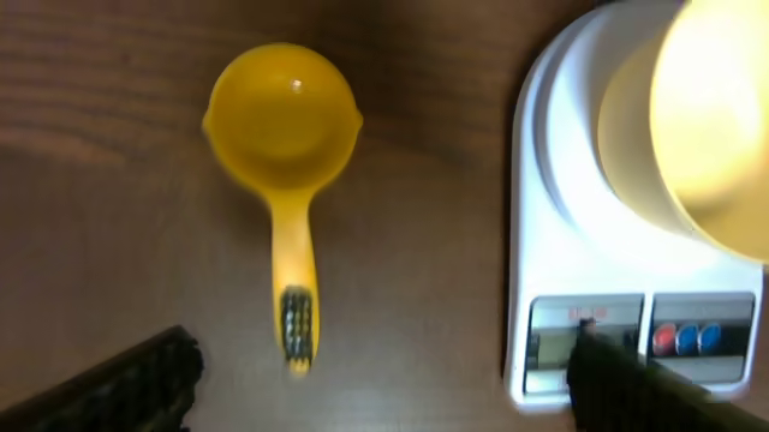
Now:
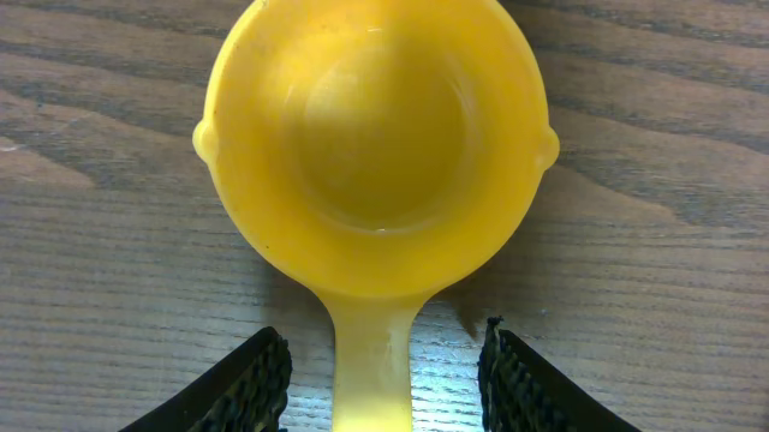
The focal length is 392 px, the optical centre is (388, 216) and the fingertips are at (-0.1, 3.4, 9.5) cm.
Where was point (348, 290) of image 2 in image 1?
[277, 187]
